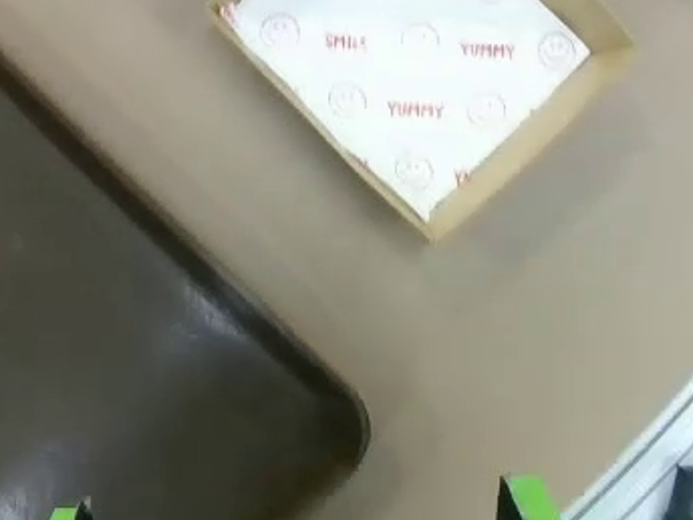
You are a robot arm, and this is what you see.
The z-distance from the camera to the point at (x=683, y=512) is forty-nine centimetres.
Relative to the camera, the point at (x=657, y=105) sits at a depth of thirty-three centimetres.
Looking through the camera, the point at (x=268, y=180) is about thirty-three centimetres away.
